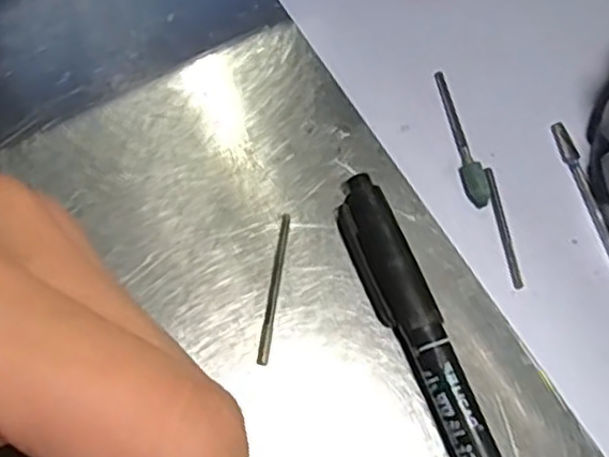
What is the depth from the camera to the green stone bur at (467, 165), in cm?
22.4
